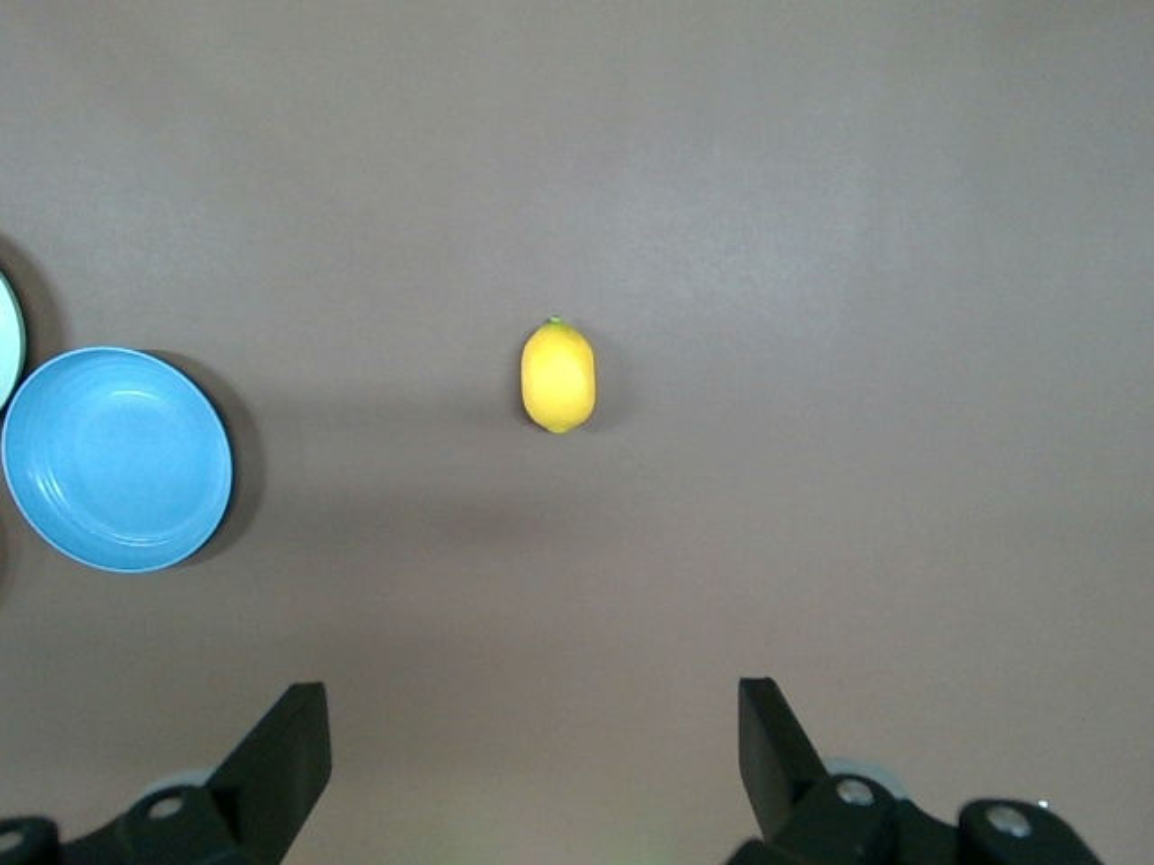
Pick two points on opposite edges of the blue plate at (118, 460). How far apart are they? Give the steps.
Actual size ~ 19.6 cm
Edges: (32, 374), (200, 543)
Size in the image = sqrt((200 - 32)**2 + (543 - 374)**2) = 238 px
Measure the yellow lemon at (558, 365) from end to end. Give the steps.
Actual size ~ 9.1 cm
Edges: (558, 318), (558, 431)
Size in the image = 431 - 318 = 113 px
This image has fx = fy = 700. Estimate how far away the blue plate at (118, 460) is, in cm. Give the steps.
Distance from the camera = focal length * actual size / size in the image = 700 * 19.6 / 238 = 57.6 cm
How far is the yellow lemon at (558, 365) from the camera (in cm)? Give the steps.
Distance from the camera = focal length * actual size / size in the image = 700 * 9.1 / 113 = 56.4 cm
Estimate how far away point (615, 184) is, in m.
0.570
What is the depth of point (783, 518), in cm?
61.5
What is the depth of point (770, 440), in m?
0.603
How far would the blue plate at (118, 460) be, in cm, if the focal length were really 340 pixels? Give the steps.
Distance from the camera = focal length * actual size / size in the image = 340 * 19.6 / 238 = 28.0 cm
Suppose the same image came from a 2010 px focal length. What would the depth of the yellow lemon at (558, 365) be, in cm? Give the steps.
Distance from the camera = focal length * actual size / size in the image = 2010 * 9.1 / 113 = 161.9 cm
